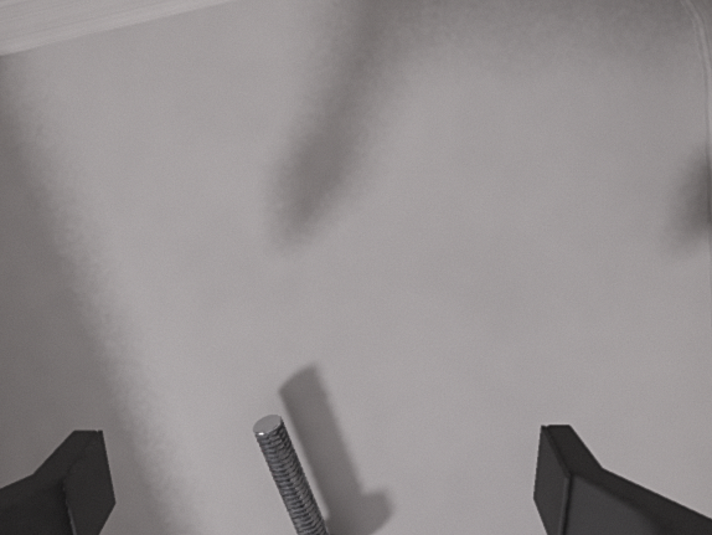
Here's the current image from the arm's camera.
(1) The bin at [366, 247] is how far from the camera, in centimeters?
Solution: 17.8 cm, roughly.
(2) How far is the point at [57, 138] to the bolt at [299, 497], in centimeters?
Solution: About 12.9 cm apart.
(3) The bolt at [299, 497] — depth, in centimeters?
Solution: About 19.2 cm.
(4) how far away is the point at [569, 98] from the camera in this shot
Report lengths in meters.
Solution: Roughly 0.163 m from the viewpoint.
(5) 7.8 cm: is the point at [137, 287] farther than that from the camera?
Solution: Yes
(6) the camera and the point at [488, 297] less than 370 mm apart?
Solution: Yes
